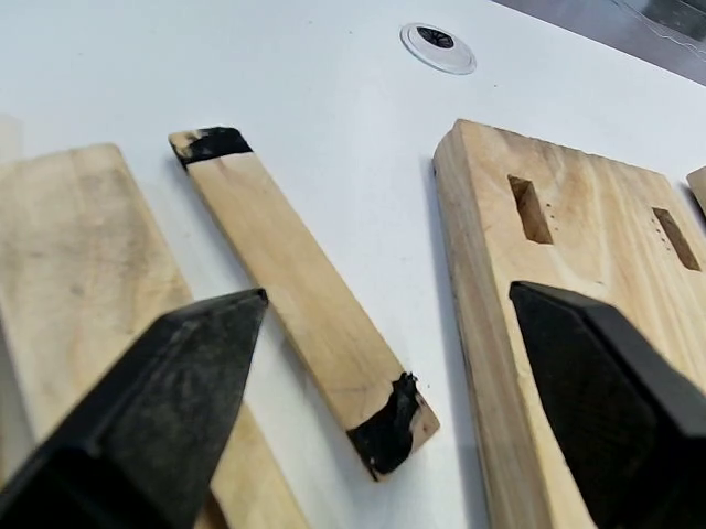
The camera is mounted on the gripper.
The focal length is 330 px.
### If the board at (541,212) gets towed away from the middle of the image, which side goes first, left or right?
right

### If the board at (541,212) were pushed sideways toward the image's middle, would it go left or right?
left

